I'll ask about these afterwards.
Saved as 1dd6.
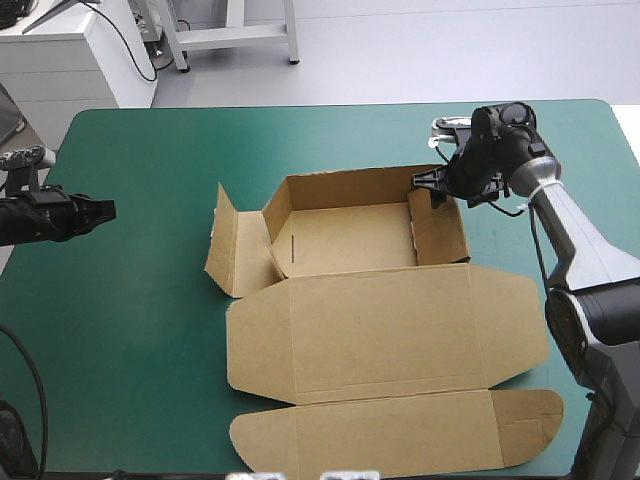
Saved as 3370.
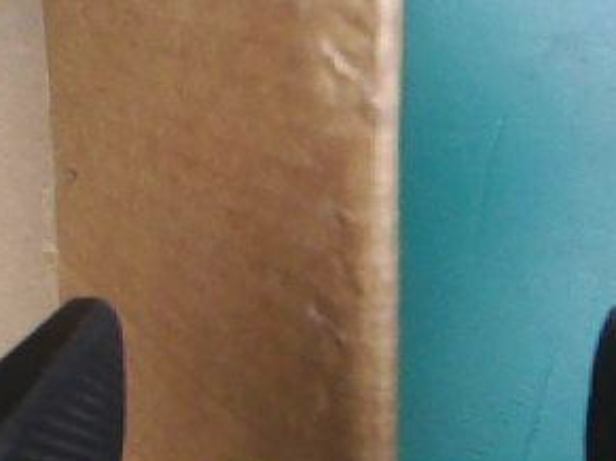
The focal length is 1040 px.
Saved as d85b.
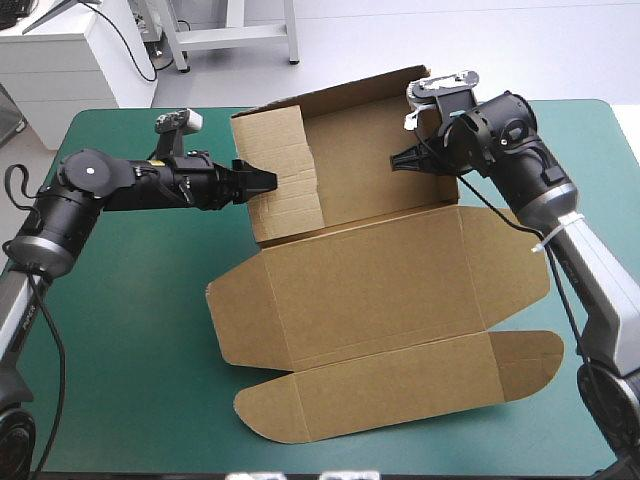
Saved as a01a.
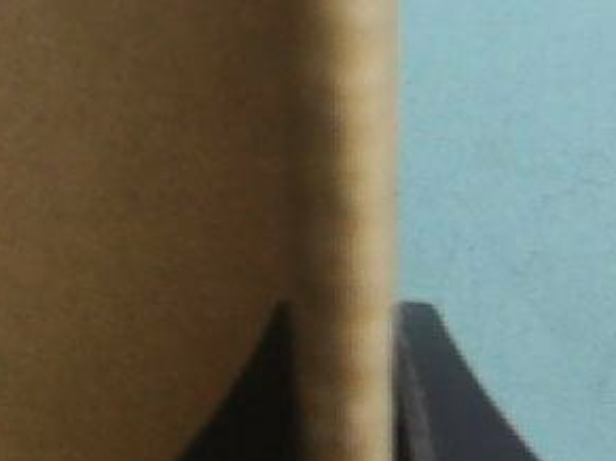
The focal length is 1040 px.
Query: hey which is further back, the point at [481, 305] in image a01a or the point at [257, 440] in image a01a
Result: point at [481, 305] in image a01a
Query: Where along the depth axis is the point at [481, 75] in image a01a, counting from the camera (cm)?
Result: 36.2
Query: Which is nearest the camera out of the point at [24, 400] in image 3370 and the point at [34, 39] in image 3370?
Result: point at [24, 400] in image 3370
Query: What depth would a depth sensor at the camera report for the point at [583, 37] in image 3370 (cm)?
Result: 20.3
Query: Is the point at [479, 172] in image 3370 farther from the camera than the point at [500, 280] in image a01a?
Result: nope
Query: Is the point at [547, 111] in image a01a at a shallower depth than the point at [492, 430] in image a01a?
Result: nope
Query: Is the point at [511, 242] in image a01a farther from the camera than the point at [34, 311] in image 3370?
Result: yep
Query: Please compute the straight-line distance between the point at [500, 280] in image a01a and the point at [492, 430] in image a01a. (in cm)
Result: 26.5
